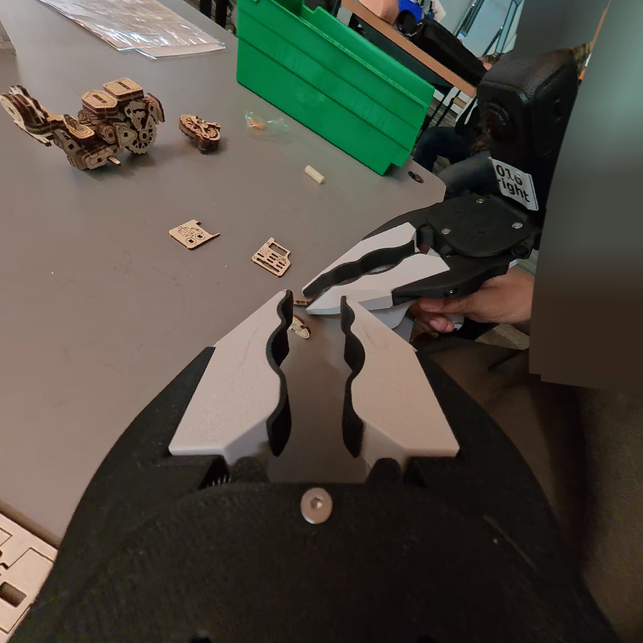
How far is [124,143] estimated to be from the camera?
0.697 feet

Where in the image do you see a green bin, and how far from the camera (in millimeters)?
[330, 87], 370 millimeters

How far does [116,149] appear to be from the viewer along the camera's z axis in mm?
213

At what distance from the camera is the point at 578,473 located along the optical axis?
6.01 inches

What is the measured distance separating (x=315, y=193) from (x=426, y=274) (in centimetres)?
20.6

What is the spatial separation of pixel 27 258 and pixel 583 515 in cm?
33.4

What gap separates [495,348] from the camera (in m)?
0.283

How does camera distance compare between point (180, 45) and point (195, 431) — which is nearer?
point (195, 431)

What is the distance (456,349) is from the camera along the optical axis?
0.272m

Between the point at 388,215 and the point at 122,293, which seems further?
the point at 388,215

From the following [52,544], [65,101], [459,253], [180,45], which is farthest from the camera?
[180,45]

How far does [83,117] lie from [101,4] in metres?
0.360

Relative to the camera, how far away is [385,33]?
3.876ft

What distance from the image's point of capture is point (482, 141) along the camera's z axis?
5.027 feet

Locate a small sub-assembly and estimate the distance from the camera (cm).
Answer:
(200,130), 27.1 cm

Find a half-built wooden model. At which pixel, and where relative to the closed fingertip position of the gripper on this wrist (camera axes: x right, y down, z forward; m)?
(104,122), offset (-0.160, -0.132, 0.046)

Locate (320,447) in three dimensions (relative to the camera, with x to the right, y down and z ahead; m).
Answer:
(-0.001, 0.077, 0.164)

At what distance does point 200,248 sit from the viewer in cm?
21.1

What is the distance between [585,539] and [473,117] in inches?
78.18

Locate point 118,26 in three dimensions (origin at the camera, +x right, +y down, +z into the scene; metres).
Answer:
(-0.265, -0.384, 0.352)
